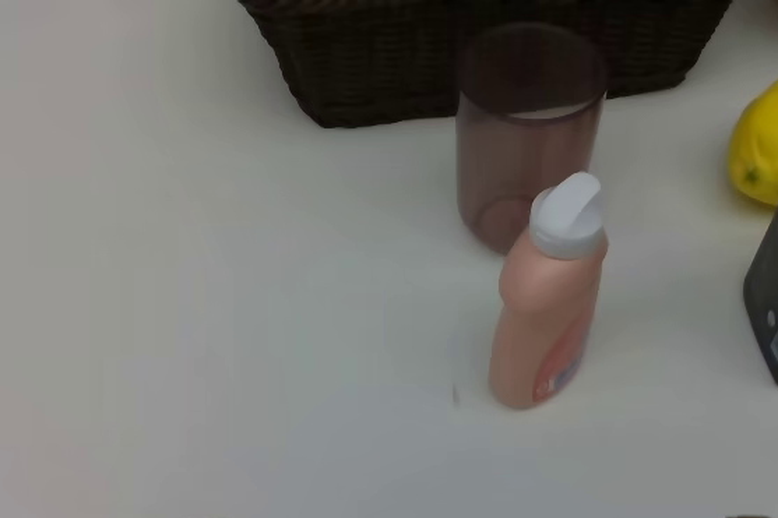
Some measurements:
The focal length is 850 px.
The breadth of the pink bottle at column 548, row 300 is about 4.0 cm.
